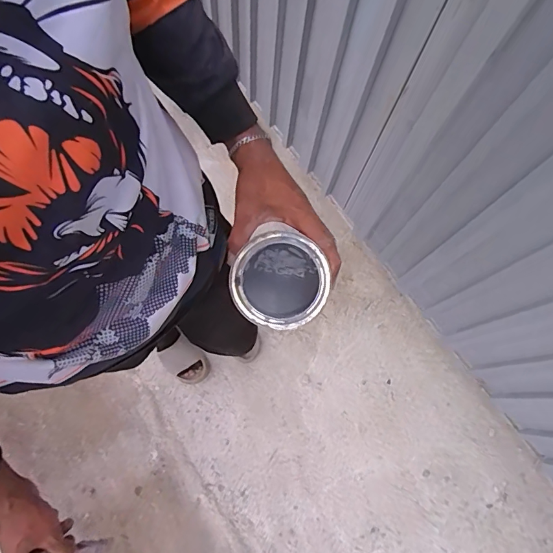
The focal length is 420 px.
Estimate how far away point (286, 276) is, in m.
0.454
